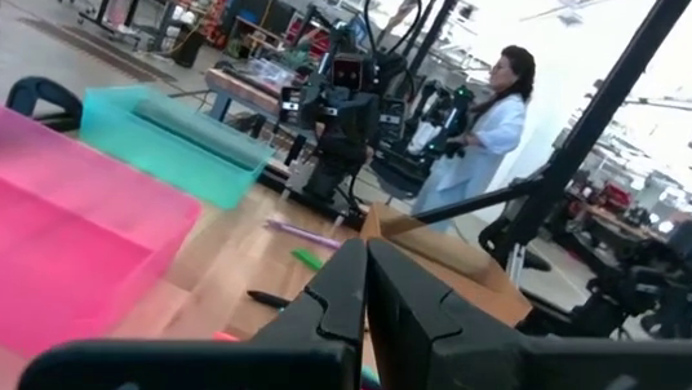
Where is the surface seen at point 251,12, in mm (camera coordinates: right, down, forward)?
(-1027, -1972, 4428)

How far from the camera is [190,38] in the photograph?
4580 millimetres

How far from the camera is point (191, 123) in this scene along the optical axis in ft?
2.388

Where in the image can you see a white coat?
(488, 142)

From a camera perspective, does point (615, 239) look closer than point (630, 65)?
No

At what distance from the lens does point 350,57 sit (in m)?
0.585

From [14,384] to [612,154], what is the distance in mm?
4762

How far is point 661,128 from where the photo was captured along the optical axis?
12.765ft

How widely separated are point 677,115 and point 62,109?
15.545 ft

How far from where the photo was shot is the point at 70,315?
0.830 ft

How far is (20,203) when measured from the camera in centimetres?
38.6

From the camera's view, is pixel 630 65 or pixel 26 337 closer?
pixel 26 337

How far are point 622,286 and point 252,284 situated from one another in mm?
658

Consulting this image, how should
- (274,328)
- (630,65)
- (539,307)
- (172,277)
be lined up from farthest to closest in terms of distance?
(539,307) → (630,65) → (172,277) → (274,328)

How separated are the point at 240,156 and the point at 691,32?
15.010 feet

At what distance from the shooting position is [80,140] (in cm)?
55.5

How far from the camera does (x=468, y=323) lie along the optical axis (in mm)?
65

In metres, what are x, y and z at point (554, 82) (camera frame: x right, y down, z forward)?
(1.937, -1.053, 3.908)
